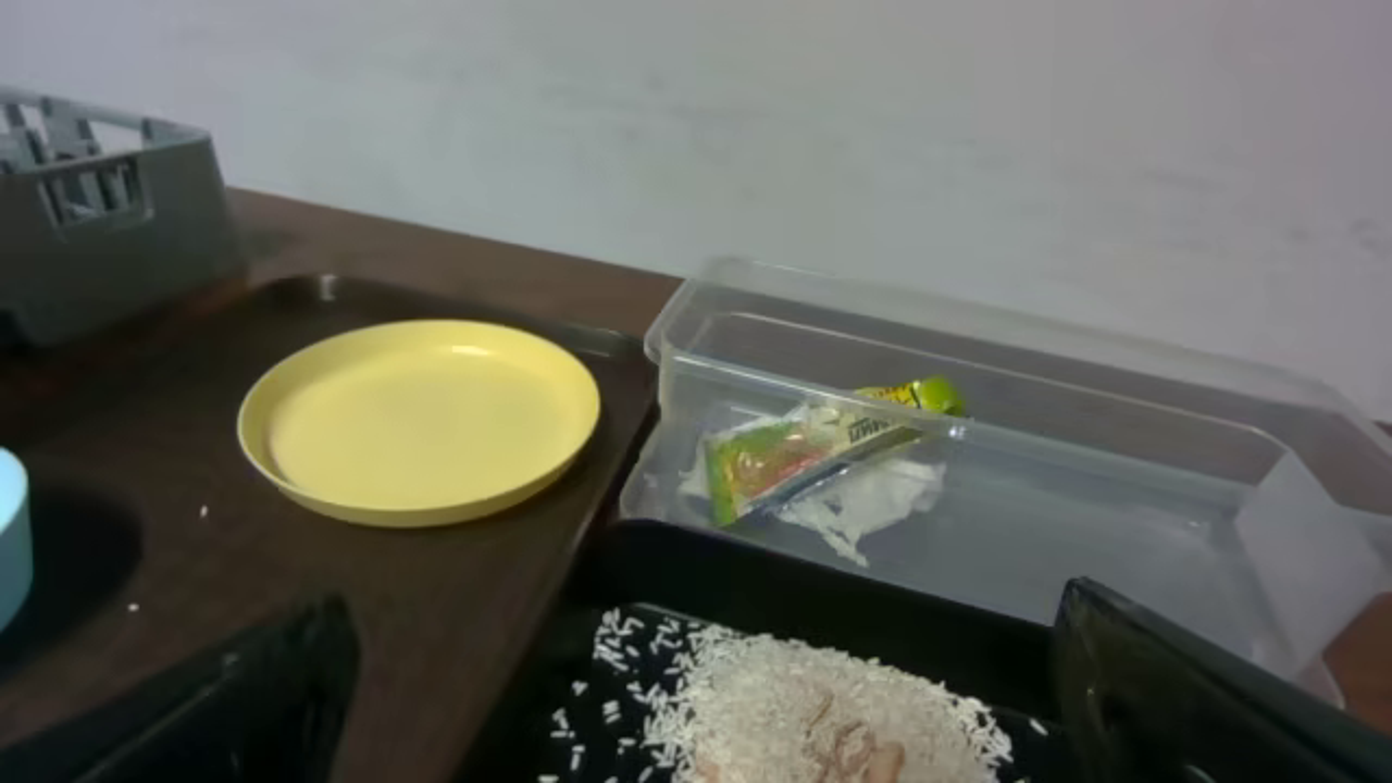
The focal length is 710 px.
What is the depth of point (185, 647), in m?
0.262
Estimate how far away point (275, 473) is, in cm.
33.5
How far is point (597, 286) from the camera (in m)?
0.589
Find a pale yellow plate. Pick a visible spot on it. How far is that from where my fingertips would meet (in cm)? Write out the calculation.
Where the fingertips would meet: pixel (688, 647), depth: about 9.5 cm
Pale yellow plate: pixel (418, 423), depth: about 39.5 cm
Ahead = object depth - fingertip depth = 39.5 - 9.5 = 30.0 cm
Right of the fingertips: about -15.2 cm
Down from the fingertips: about -1.6 cm
Distance = sqrt(ahead^2 + right^2 + down^2) = sqrt(30.0^2 + (-15.2)^2 + (-1.6)^2) = 33.7 cm
